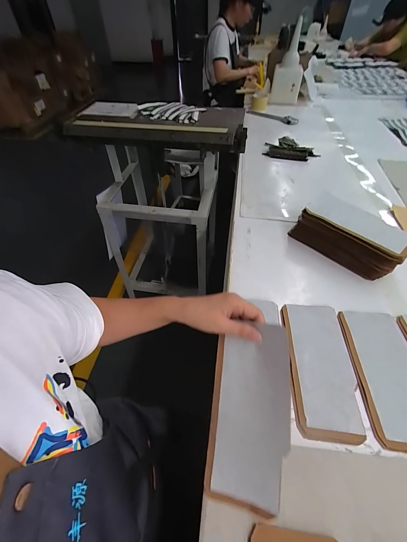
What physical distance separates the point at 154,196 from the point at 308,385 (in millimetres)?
1248

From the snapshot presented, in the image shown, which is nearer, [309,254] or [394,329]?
[394,329]

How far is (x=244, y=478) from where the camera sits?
0.298 metres

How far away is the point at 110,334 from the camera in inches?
15.57

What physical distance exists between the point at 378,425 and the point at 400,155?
109.5 centimetres

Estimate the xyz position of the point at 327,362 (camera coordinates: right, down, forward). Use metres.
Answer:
(0.214, 0.157, 0.418)

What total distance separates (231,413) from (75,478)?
19.0 cm

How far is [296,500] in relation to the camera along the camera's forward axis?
305mm

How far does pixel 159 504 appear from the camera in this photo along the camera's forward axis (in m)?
0.369

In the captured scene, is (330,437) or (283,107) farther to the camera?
(283,107)

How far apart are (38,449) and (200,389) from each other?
355mm

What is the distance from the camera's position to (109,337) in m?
0.400

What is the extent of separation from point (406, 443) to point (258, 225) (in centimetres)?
51.0

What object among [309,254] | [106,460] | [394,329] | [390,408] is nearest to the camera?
[106,460]

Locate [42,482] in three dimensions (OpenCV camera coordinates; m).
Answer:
(-0.126, 0.166, 0.191)

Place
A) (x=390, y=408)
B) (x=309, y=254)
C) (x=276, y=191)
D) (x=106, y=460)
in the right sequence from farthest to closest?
(x=276, y=191) > (x=309, y=254) > (x=390, y=408) > (x=106, y=460)

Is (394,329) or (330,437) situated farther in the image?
(394,329)

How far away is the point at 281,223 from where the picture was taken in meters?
0.692

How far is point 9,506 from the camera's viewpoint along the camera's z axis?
16.9 centimetres

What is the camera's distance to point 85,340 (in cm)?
31.9

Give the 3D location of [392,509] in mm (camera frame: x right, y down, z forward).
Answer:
(232, 293, 298)

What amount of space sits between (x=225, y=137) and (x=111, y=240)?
644 mm

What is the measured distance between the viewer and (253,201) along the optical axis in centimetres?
73.6
